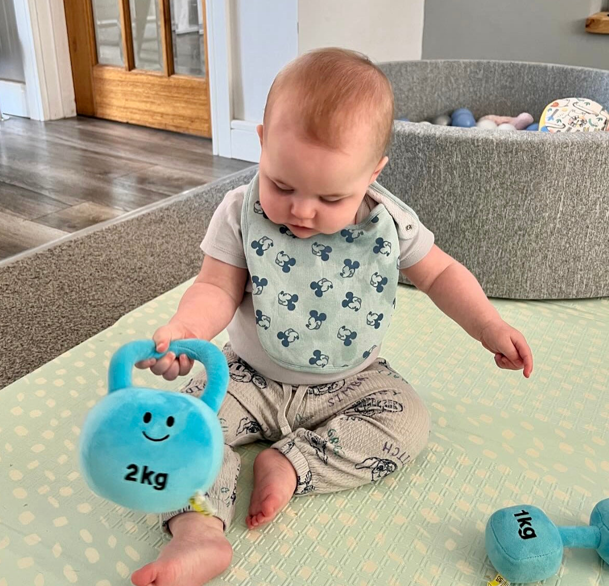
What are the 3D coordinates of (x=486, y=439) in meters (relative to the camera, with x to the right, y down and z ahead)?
(0.24, 0.19, 0.94)

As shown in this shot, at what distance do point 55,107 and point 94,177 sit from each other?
800 mm

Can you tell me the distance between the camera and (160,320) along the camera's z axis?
48.6 inches

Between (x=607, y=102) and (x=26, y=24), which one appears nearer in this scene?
(x=607, y=102)

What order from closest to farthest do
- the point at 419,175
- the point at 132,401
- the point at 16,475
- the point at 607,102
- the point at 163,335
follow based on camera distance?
the point at 132,401, the point at 163,335, the point at 16,475, the point at 419,175, the point at 607,102

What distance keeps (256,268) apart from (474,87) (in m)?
1.28

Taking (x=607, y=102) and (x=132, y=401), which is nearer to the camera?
(x=132, y=401)

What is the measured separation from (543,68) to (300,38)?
691mm

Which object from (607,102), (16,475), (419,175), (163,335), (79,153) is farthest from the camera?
(79,153)

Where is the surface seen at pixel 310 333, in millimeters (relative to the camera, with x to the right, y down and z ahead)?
(7, 50, 877)

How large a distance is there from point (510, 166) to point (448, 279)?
0.38 metres

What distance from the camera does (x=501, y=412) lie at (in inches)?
39.2

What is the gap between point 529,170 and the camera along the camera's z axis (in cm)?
120

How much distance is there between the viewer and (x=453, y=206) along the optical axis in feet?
4.15

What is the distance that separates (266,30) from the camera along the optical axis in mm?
2143

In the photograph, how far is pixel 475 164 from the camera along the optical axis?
122 centimetres

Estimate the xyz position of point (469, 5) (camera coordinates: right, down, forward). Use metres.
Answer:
(0.55, -0.95, 2.37)

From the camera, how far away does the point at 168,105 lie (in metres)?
2.63

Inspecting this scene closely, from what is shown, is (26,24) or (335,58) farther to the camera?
(26,24)

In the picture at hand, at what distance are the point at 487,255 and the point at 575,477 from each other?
501mm

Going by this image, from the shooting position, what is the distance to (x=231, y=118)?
237cm

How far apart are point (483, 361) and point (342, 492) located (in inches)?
14.9

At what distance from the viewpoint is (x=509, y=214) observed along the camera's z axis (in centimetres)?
124
